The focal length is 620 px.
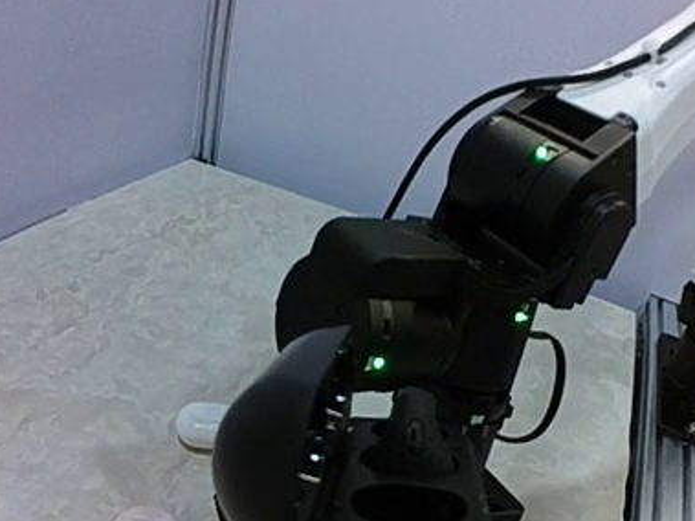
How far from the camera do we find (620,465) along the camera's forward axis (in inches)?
19.52

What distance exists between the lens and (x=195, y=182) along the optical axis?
88.8 cm

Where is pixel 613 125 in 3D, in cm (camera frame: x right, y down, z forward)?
(11.9, -6.1, 25.8)

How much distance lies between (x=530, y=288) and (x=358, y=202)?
0.700 meters

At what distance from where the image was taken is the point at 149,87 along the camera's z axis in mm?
843

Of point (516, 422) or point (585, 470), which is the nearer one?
point (585, 470)

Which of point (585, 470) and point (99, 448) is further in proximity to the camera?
point (585, 470)

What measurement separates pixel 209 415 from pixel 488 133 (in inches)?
11.82

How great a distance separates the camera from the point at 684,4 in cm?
64.2

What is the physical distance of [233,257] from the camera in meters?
0.712

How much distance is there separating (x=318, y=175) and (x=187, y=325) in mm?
432

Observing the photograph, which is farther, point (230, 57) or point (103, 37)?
point (230, 57)

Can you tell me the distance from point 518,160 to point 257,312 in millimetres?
408

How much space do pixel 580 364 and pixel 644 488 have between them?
181 mm

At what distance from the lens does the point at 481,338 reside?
0.276 m

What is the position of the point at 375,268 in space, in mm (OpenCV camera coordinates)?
(10, 3, 226)

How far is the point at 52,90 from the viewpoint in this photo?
0.680m

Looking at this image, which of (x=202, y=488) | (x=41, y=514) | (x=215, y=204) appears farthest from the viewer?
(x=215, y=204)

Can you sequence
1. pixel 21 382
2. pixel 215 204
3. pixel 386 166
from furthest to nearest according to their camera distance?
pixel 386 166, pixel 215 204, pixel 21 382

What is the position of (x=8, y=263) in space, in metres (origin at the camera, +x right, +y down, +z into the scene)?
(-0.372, 0.002, 0.617)

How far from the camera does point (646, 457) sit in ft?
1.662

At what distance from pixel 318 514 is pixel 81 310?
0.557 m

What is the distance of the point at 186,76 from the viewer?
911 mm
